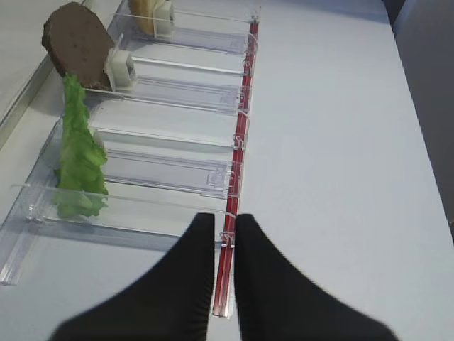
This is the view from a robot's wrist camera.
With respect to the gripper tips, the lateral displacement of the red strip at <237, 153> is 0.4 in right.
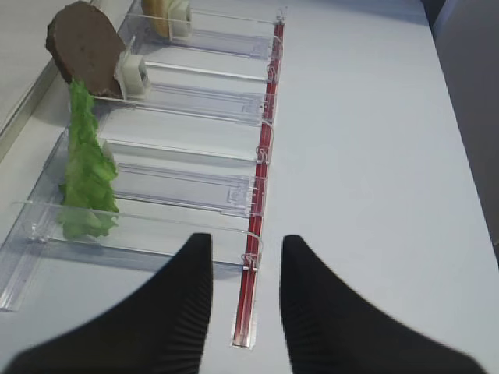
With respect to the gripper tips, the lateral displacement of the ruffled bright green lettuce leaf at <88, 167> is 4.2 in left.
